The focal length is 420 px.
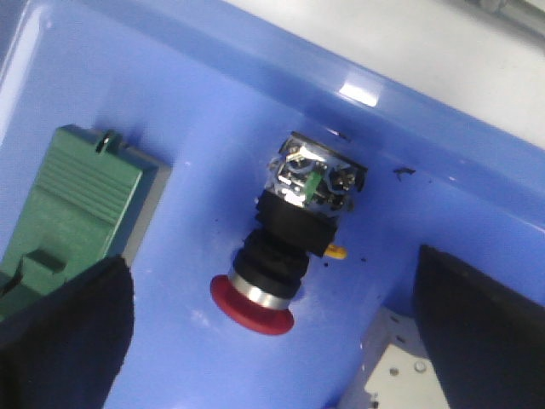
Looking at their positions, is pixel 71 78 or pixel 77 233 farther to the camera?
pixel 71 78

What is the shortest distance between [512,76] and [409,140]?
0.200 feet

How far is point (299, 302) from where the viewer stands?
201 millimetres

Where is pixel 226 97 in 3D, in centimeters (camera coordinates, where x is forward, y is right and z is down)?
(19.9, -2.2, -4.2)

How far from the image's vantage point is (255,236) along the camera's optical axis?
174 mm

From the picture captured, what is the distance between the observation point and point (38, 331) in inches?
2.55

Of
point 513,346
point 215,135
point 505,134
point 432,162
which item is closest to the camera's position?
point 513,346

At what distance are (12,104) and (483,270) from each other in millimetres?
240

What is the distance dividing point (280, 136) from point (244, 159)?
2.0 centimetres

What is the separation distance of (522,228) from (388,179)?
61 millimetres

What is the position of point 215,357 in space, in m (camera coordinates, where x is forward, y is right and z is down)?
(0.210, -0.029, 0.086)

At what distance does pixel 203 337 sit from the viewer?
0.21 m

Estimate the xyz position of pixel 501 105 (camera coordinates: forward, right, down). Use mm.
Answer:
(185, 100, -35)

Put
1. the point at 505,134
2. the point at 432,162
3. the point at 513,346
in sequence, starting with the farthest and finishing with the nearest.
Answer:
the point at 432,162 → the point at 505,134 → the point at 513,346

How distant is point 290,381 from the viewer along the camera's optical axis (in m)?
0.20

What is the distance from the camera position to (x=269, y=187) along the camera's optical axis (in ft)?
0.57

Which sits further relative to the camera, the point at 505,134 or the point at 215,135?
the point at 215,135

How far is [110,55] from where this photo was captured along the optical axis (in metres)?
0.20

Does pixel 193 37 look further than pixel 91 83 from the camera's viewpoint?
No

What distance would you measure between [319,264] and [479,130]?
8.9cm

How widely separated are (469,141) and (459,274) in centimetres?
8.7

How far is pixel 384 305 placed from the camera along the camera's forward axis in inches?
7.56

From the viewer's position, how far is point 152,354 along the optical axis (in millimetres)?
215
